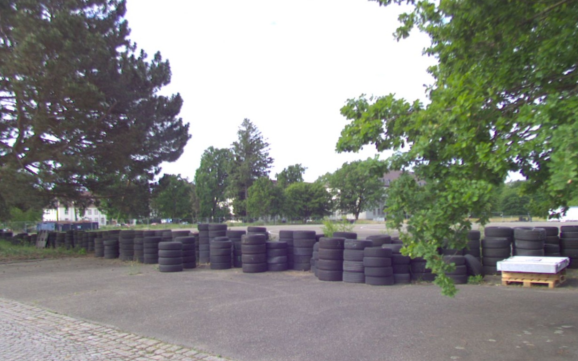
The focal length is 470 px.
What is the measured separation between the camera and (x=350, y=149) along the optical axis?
574cm

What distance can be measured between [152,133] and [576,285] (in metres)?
16.9

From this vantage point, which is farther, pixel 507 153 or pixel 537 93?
pixel 537 93

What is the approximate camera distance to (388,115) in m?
5.85

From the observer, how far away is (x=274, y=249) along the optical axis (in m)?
12.8

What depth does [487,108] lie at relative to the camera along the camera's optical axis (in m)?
4.40

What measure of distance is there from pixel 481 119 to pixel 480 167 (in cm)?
46

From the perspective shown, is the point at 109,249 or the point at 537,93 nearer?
the point at 537,93

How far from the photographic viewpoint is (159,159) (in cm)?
2201

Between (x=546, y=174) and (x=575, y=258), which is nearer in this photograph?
(x=546, y=174)

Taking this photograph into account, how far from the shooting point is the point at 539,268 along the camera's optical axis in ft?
30.4

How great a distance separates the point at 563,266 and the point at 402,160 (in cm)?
671

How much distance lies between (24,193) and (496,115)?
17.4m

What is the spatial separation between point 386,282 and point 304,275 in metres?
3.22

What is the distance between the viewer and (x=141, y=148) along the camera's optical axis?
732 inches

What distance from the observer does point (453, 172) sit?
4577mm

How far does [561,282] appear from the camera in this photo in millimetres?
9441

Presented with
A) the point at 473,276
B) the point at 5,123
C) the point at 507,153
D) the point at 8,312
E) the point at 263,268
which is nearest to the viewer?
the point at 507,153

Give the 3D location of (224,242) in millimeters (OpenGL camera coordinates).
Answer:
(-1908, -1794, -13709)

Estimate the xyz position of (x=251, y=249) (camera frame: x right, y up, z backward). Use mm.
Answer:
(-1008, -1789, -12487)

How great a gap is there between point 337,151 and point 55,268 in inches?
601

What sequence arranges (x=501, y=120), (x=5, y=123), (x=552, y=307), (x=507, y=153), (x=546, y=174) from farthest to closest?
(x=5, y=123) > (x=552, y=307) > (x=546, y=174) > (x=501, y=120) > (x=507, y=153)

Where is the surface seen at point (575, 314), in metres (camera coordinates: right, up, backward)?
(4.31, -1.96, -6.95)
